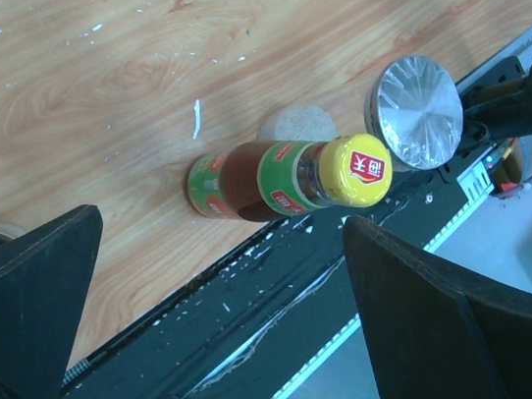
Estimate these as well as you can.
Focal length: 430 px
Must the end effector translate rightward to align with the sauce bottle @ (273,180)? Yep
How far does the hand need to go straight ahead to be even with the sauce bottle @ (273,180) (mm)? Around 57 millimetres
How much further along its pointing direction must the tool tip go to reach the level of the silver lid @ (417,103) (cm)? Around 10.7 centimetres
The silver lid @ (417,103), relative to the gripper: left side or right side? Right
